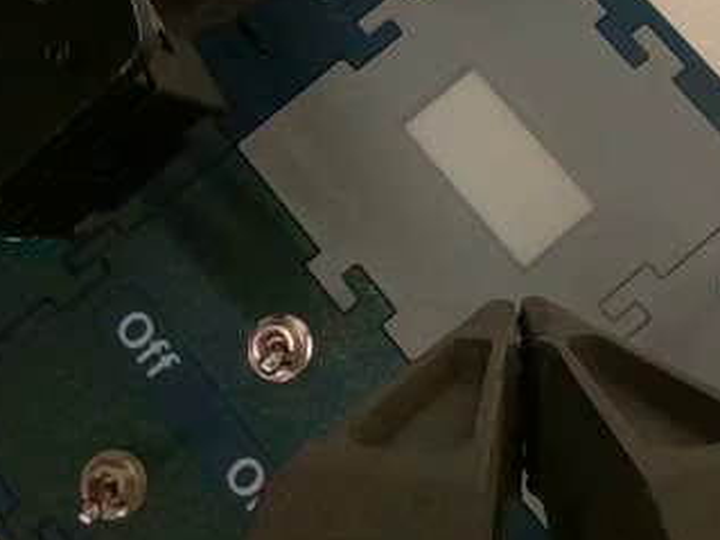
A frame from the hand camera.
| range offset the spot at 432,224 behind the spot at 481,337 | 0.128 m |
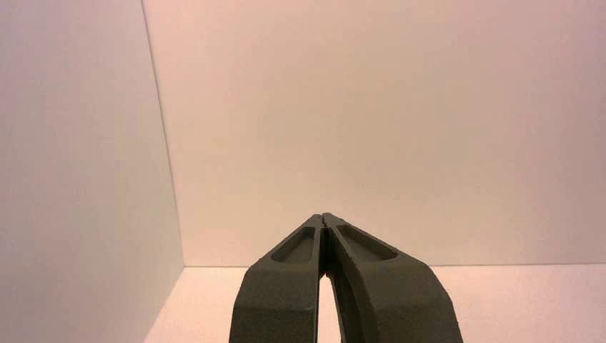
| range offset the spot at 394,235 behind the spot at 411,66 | 0.133 m |
